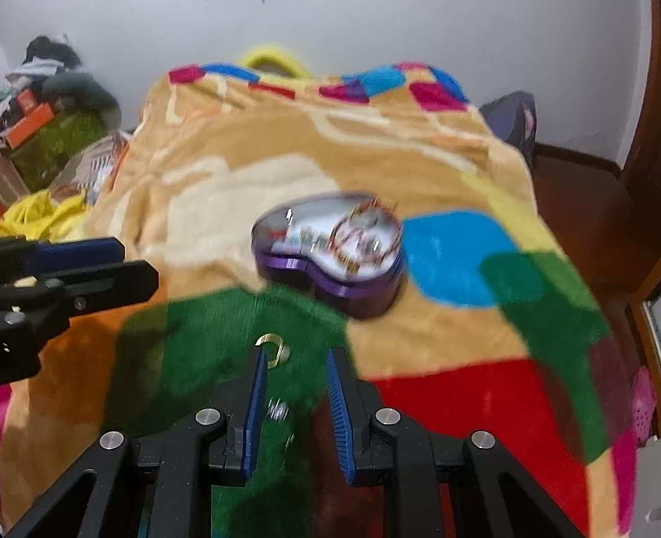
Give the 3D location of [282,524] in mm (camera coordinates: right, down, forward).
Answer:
(-18, 116, 107)

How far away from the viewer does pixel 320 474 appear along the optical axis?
0.411 ft

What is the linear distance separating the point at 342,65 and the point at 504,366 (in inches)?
56.12

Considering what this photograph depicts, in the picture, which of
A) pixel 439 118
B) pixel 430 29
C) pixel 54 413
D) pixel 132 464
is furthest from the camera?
pixel 430 29

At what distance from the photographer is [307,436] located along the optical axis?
139mm

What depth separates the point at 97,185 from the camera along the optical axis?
0.591 metres

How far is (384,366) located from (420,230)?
12.4 centimetres

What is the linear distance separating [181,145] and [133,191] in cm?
10.0

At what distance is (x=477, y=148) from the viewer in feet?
1.381

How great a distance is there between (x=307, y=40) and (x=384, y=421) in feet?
4.831

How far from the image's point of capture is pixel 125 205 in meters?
0.296

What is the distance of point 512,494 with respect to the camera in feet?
0.163

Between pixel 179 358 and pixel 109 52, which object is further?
pixel 109 52

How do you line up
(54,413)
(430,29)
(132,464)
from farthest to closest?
(430,29), (54,413), (132,464)

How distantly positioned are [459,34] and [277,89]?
39.73 inches

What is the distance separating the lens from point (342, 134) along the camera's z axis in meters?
0.343

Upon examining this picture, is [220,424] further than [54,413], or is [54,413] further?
[54,413]

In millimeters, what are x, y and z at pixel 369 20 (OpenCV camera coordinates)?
(204, -1045, 1026)

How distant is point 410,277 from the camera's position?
0.689ft

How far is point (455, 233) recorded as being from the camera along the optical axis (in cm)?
23.7

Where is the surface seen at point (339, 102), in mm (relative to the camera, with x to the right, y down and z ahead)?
(30, -372, 638)

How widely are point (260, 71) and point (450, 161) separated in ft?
4.061

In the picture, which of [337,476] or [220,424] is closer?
[220,424]
